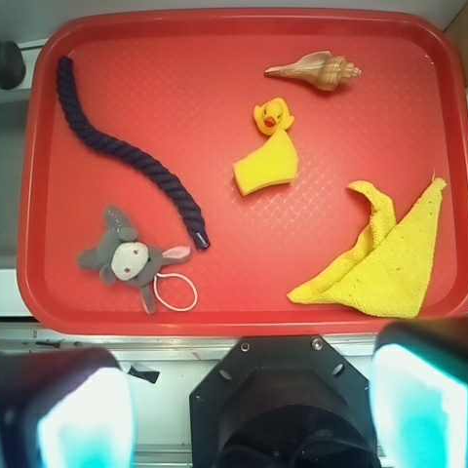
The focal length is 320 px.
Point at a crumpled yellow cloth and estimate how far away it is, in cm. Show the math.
Pixel: (384, 259)
Endpoints: (356, 308), (376, 189)
Apparent size = √((376 - 356)² + (308 - 189)²) = 121 px
Real size ≈ 10.5 cm
Depth = focal length × real size / apparent size = 320 × 10.5 / 121 = 27.8 cm
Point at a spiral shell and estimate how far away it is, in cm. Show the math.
Pixel: (316, 71)
Endpoints: (310, 83), (318, 52)
Apparent size = √((318 - 310)² + (83 - 52)²) = 32 px
Real size ≈ 2.8 cm
Depth = focal length × real size / apparent size = 320 × 2.8 / 32 = 28.0 cm
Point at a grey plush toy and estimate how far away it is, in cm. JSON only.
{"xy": [126, 257], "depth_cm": 25.3}
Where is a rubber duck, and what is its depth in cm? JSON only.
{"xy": [273, 116], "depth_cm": 28.3}
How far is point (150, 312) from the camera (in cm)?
27.5
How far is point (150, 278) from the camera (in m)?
0.266
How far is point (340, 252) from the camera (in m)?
0.286
